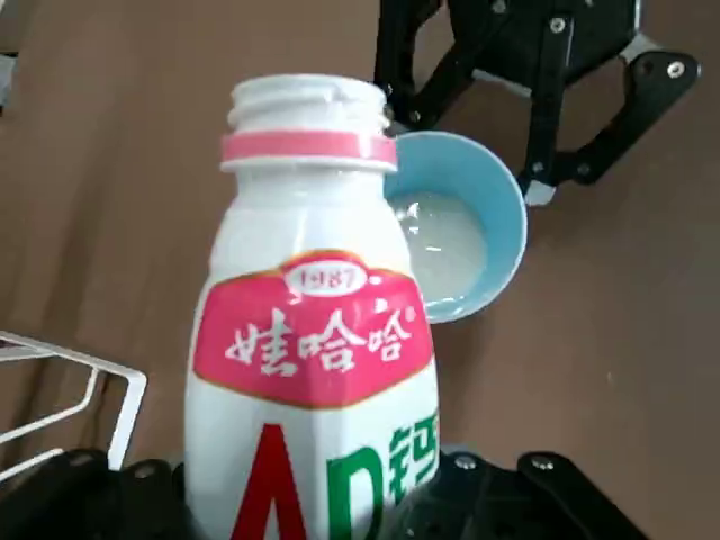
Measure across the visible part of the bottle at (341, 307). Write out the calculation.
Actual span ~ 4.9 cm
Opposite edges: (197, 307), (423, 307)
Span in the image = 423 - 197 = 226 px
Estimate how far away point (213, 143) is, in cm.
27.7
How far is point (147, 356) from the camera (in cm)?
26.4
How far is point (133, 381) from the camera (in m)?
0.258
